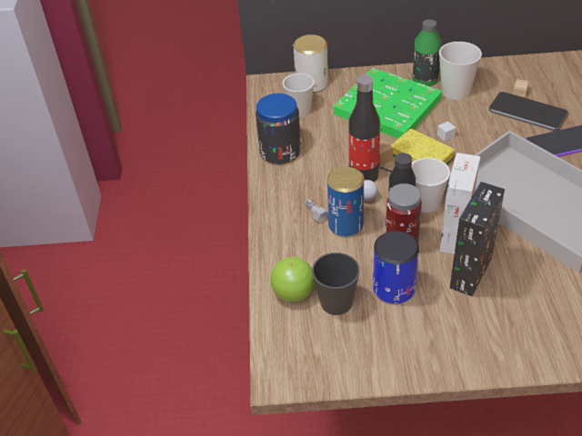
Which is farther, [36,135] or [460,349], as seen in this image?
[36,135]

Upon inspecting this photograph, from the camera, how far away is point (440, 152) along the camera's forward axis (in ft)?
5.118

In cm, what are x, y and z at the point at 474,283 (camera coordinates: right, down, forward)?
(30.7, 11.1, 130.7)

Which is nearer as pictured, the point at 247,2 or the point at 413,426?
the point at 247,2

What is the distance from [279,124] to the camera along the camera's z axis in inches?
60.01

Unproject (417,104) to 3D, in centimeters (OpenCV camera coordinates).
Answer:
(27.3, -24.6, 168.0)

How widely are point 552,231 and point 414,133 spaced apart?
0.351m

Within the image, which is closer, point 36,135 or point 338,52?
point 338,52

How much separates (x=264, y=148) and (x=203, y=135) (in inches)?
59.27

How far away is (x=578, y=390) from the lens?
1220 millimetres

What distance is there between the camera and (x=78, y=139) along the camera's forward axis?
2581 mm

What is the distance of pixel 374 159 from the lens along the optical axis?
4.936ft

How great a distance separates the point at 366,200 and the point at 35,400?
0.947m

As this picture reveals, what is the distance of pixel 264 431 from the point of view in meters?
2.127

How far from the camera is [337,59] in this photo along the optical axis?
6.603 feet

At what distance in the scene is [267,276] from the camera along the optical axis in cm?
139.0

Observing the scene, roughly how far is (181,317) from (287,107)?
108.5 centimetres
